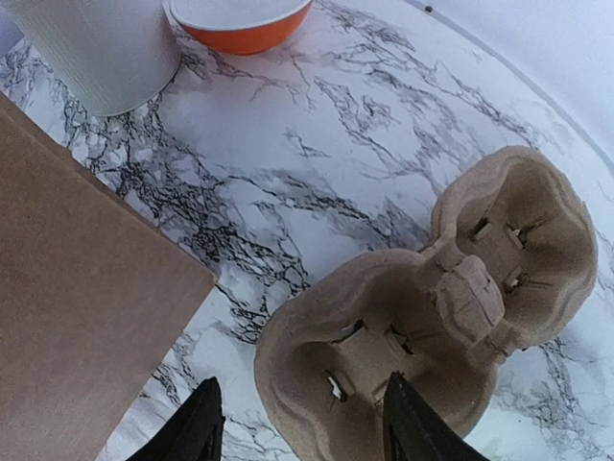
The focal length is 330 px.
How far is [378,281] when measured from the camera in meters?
0.15

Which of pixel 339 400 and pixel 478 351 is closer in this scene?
pixel 478 351

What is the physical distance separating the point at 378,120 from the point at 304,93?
0.06 metres

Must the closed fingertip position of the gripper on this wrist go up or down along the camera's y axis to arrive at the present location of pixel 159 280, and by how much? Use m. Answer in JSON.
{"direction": "up", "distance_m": 0.028}

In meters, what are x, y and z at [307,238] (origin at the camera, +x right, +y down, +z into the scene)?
(0.005, 0.007, 0.209)

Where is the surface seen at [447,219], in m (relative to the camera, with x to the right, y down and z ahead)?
(0.073, -0.004, 0.152)

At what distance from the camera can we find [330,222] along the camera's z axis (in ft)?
0.70

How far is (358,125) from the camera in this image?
0.23 m

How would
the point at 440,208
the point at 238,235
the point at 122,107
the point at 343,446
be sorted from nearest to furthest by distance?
the point at 343,446 → the point at 440,208 → the point at 238,235 → the point at 122,107

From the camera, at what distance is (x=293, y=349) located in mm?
154

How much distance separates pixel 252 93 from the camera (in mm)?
243

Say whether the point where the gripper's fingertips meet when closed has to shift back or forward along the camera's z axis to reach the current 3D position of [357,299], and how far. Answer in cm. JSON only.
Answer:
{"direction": "forward", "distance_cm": 5.4}

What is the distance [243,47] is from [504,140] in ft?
0.73

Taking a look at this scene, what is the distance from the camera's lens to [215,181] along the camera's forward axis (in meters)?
0.22

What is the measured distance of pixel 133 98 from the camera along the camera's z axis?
23.4cm

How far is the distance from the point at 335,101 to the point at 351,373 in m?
0.19

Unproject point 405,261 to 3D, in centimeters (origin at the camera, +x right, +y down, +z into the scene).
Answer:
(4.8, 1.5, 14.5)

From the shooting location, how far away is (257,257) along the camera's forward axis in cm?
20.6

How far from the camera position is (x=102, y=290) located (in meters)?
0.11

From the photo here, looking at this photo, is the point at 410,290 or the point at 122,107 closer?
the point at 410,290

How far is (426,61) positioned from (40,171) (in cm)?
29.3

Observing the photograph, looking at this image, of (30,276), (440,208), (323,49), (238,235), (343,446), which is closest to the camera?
(30,276)

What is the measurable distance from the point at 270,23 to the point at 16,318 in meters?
0.22

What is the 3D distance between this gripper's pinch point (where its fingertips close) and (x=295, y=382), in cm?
5.7

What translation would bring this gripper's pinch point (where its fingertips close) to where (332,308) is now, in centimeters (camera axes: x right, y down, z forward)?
(1.4, -1.6, 5.1)

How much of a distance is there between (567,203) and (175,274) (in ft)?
0.75

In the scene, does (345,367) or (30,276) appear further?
(345,367)
